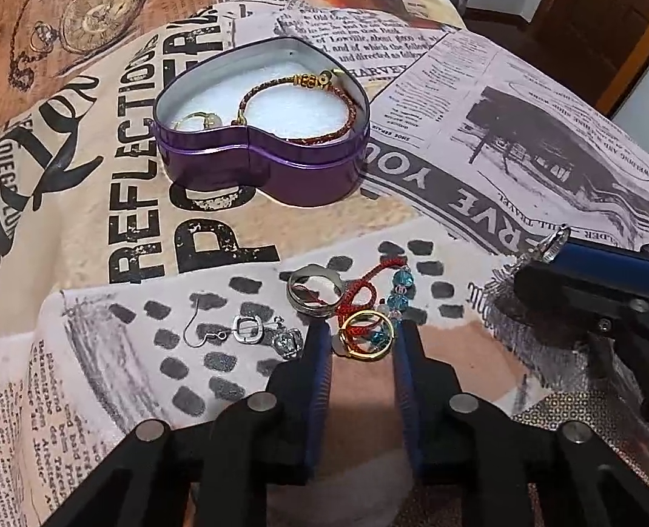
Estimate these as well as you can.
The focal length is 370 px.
Which is at less depth: the surface at (333, 375) or the surface at (191, 114)? Answer in a sentence.
Looking at the surface at (333, 375) and the surface at (191, 114), the camera sits closer to the surface at (333, 375).
how much deeper in the frame is the surface at (105, 297) than the surface at (86, 462)
Report lengths in cm. Answer in a sentence.
How much farther the surface at (105, 297) is than the surface at (86, 462) from the camera: 3.4 centimeters.
Who is nearer to the camera, the surface at (58, 298) or the surface at (513, 70)? Answer in a sentence.
Between the surface at (58, 298) and the surface at (513, 70), the one that comes first in depth is the surface at (58, 298).
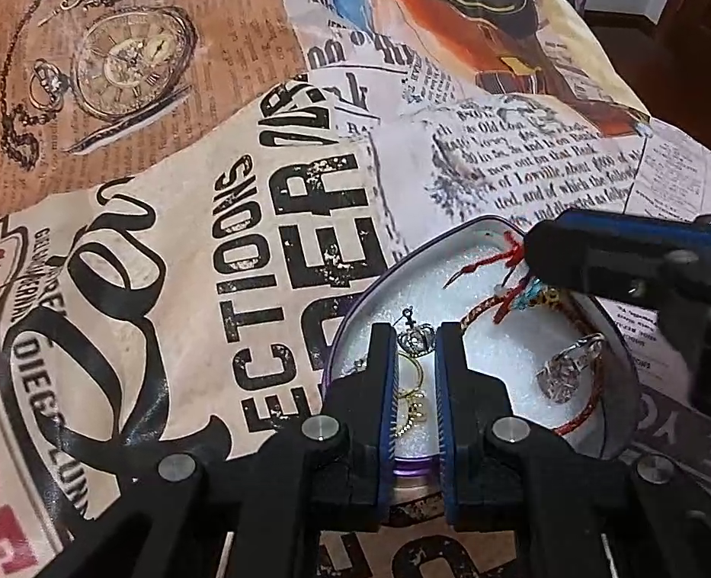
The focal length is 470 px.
Which is at less depth: the surface at (209, 282) or the surface at (123, 436)? Answer in a sentence.
Looking at the surface at (209, 282) and the surface at (123, 436), the camera sits closer to the surface at (123, 436).
how much deeper in the frame is the surface at (484, 174) than the surface at (256, 323)
Report lengths in cm. Answer in a sentence.
How much farther the surface at (484, 174) is than the surface at (256, 323) from the camera: 4.8 centimeters.
Who is nearer to the camera, the surface at (331, 57) or the surface at (311, 114)? Answer in a sentence.
Between the surface at (331, 57) and the surface at (311, 114), the one that comes first in depth is the surface at (311, 114).
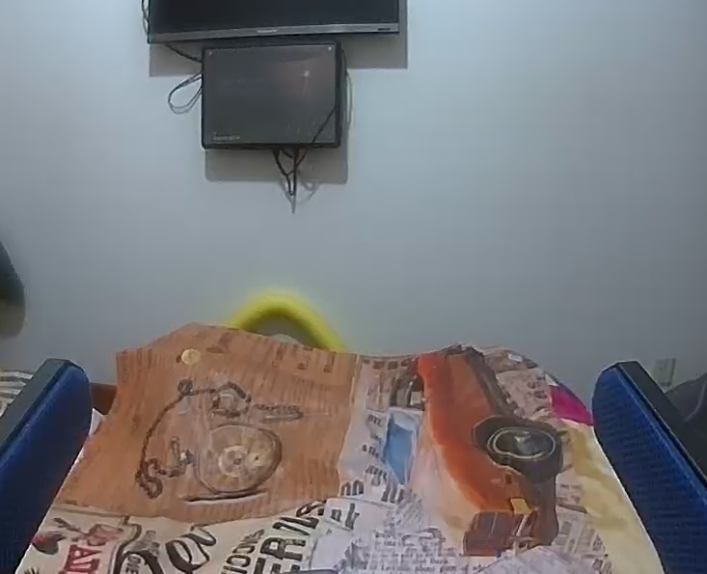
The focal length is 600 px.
Which is at less depth: the surface at (270, 359) or the surface at (95, 44)? Answer in a sentence.
Looking at the surface at (270, 359) and the surface at (95, 44), the camera sits closer to the surface at (270, 359).
how much deeper in the frame is the surface at (231, 132) than the surface at (386, 564)
Report lengths in cm. Answer in a sentence.
How much farther the surface at (231, 132) is than the surface at (386, 564) from the camera: 103.3 centimeters.
